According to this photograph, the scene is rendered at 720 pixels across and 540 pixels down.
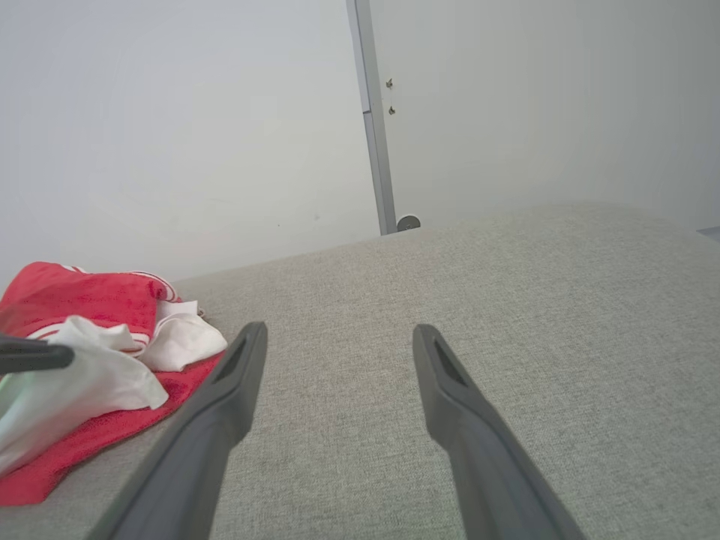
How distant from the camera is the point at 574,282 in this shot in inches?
11.06

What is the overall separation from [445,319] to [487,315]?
0.028 meters

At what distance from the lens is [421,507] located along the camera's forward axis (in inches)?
6.33

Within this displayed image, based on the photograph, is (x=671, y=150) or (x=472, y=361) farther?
(x=671, y=150)

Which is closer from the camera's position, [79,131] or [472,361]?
[472,361]

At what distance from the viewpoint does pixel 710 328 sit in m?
0.223

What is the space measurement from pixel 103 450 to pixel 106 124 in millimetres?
491

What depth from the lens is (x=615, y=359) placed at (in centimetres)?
21.4

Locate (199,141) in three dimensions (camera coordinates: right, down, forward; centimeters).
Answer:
(-24.1, -19.2, 54.4)

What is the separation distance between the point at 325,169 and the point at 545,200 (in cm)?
44.6

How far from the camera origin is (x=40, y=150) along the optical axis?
0.511 meters

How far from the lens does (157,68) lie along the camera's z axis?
1.622 ft

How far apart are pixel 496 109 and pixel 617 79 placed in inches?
8.62

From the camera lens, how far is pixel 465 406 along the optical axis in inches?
3.11

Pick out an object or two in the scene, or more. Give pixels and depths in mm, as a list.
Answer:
- garment (82, 300): 228 mm
- grey door-frame post (373, 112): 604 mm

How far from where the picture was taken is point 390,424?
0.197 meters

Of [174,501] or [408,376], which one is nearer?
[174,501]

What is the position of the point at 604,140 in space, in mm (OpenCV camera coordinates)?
(450, -239, 712)
